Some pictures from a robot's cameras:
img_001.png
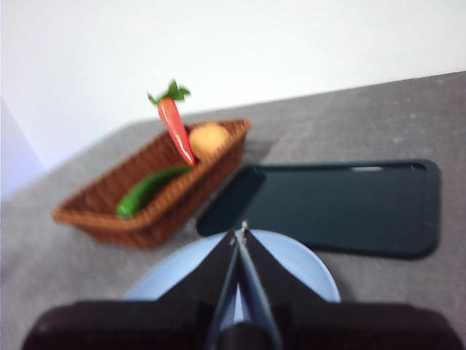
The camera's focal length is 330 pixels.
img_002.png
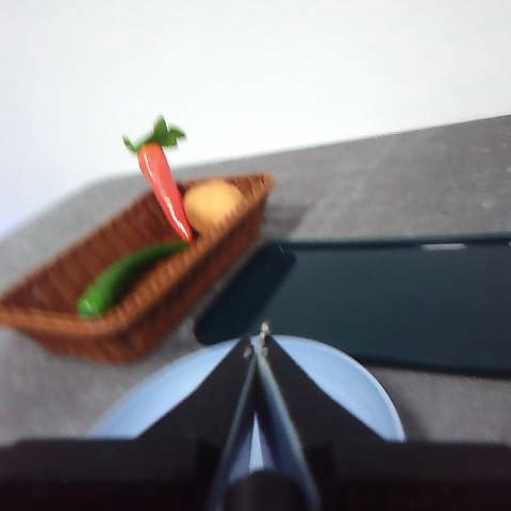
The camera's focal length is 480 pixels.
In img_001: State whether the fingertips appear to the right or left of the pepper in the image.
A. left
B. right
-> B
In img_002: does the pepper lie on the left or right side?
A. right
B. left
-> B
